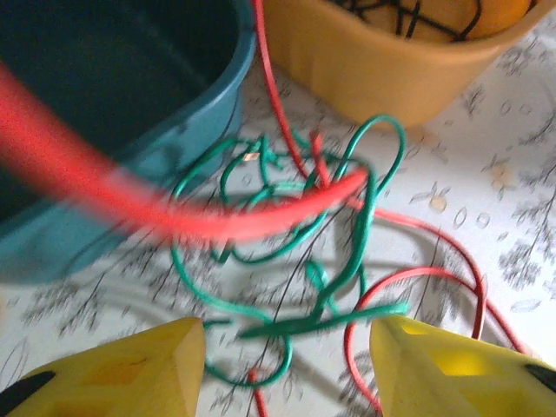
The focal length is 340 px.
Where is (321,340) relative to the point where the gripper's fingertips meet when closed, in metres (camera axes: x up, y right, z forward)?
(-0.022, 0.015, 0.050)

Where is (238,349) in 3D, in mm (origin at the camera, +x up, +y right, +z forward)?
(-59, -18, 142)

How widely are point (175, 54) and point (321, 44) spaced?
0.315ft

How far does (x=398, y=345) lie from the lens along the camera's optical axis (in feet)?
0.24

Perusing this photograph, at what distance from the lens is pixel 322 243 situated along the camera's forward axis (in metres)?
0.16

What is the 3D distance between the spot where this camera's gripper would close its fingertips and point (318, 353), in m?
0.06

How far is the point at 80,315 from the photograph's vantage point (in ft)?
0.48

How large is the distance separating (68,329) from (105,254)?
35 millimetres

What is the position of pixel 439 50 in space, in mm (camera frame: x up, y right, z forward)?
(57, 57, 121)

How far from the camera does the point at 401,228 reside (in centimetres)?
16.3

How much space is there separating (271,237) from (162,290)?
0.05 m

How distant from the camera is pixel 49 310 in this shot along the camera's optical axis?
5.78 inches

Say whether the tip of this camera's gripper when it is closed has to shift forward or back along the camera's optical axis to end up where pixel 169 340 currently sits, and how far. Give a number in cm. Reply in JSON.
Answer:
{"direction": "back", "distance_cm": 1.7}

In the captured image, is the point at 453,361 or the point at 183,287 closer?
the point at 453,361

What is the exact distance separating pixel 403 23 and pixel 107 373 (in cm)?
23.5

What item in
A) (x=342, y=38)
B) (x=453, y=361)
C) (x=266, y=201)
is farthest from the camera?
(x=266, y=201)

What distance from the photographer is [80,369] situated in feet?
0.21

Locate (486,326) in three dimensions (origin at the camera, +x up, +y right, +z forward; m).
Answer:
(-0.051, 0.089, 0.146)

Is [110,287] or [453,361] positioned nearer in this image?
[453,361]

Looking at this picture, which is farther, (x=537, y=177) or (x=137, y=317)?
(x=537, y=177)

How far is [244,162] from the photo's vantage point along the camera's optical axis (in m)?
0.18

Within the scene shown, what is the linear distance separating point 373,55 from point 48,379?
0.14m

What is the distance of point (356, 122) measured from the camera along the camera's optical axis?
18.3 centimetres

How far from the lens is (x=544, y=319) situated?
0.483 feet

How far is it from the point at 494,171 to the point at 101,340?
0.675 ft

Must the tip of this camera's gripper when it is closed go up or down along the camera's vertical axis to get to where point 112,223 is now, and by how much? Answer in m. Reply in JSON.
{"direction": "up", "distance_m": 0.029}

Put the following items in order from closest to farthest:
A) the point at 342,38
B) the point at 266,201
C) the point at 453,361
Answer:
the point at 453,361
the point at 342,38
the point at 266,201
